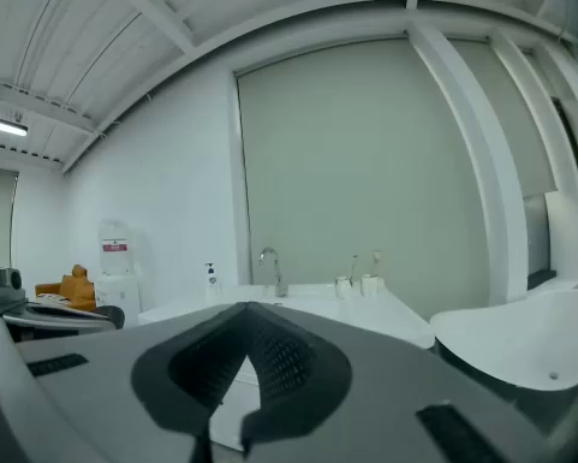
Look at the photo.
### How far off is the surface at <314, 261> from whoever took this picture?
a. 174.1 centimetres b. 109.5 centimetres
b. 109.5 centimetres

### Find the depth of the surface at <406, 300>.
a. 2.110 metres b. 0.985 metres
b. 0.985 metres

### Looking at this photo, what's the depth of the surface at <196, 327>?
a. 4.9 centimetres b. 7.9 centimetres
b. 7.9 centimetres

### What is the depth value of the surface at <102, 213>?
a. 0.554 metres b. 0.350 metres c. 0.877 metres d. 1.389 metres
d. 1.389 metres

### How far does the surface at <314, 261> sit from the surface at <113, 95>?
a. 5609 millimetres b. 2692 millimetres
b. 2692 millimetres

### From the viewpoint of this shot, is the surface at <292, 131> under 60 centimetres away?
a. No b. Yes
a. No

